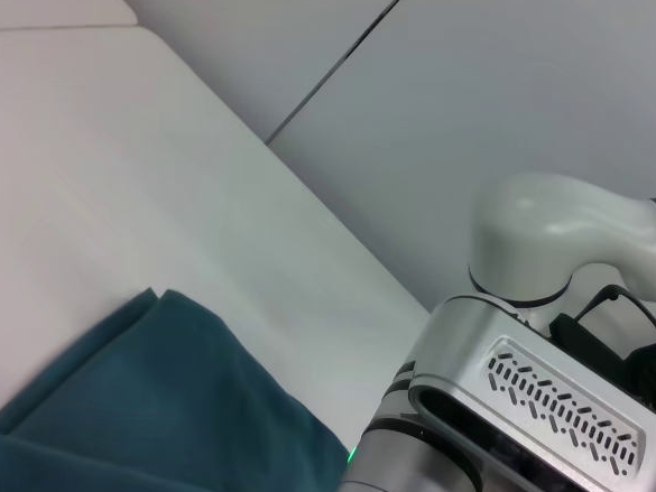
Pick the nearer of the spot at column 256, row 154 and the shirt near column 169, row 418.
In the depth comparison of the spot at column 256, row 154 and the shirt near column 169, row 418, the closer one is the shirt near column 169, row 418.
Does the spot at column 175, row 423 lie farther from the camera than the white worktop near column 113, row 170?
no
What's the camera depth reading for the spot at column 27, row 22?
The picture puts the spot at column 27, row 22 at a depth of 62.1 cm.
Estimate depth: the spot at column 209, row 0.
The spot at column 209, row 0 is at a depth of 81.6 cm.
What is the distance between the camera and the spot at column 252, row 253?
Judging by eye, the spot at column 252, row 253 is 63.3 cm from the camera.
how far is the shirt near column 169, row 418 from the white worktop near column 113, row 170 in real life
Measured point to point, the white worktop near column 113, row 170 and the shirt near column 169, row 418 are 23.8 cm apart.
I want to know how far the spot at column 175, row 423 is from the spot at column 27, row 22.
The actual distance between the spot at column 175, row 423 and the spot at column 27, row 22 is close to 41.2 cm.
